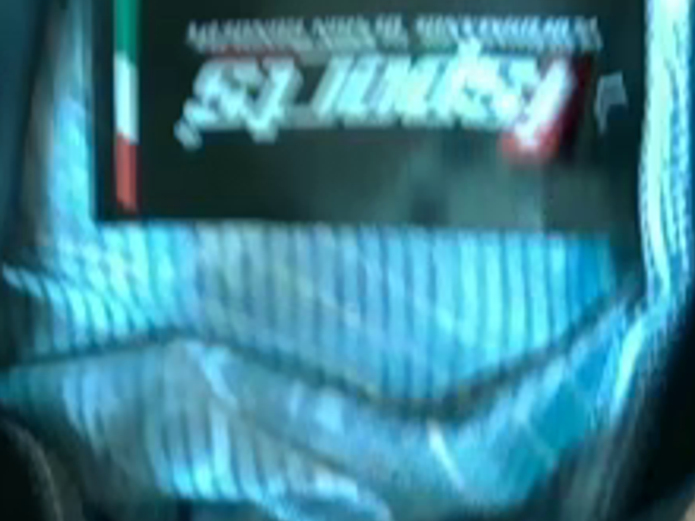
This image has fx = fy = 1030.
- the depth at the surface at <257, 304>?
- It's 4.6 inches away.
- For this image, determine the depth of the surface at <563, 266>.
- That's 4.6 inches.
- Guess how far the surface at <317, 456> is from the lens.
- 4.8 inches, roughly.
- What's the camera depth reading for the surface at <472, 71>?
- Somewhere near 4.3 inches.
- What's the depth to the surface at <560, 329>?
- Depth: 4.7 inches.
